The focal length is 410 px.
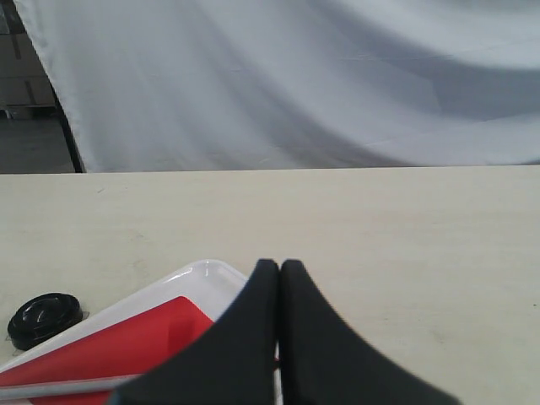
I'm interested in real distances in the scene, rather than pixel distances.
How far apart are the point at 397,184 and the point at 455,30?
60.5 cm

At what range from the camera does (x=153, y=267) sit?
0.487 metres

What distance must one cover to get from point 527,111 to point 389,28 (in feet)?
1.405

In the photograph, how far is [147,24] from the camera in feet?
3.595

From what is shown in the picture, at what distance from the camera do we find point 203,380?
0.060 meters

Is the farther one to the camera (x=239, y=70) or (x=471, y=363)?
(x=239, y=70)

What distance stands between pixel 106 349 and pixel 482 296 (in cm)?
35.0

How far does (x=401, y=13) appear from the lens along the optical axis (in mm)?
1015

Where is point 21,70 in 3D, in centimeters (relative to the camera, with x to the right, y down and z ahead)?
(-232.3, -107.8, 394.2)

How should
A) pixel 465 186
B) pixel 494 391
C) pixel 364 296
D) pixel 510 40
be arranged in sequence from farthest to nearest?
pixel 510 40, pixel 465 186, pixel 364 296, pixel 494 391

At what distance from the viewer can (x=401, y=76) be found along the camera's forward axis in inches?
42.48

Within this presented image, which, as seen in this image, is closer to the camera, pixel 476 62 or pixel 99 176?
pixel 99 176

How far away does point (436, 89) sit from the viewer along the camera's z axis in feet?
3.564

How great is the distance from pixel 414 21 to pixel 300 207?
2.245 feet

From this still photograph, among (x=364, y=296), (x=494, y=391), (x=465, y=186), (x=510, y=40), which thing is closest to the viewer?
(x=494, y=391)

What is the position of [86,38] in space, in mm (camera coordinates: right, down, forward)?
(-499, -402, 1148)

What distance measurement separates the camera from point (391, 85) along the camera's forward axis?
1.092 m

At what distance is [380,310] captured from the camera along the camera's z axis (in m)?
0.399

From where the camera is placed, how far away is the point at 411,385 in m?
0.060

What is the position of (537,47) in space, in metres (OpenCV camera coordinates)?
(0.653, -0.334, 1.018)

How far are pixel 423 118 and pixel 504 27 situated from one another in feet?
0.904

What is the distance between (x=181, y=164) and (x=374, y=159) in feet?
1.862
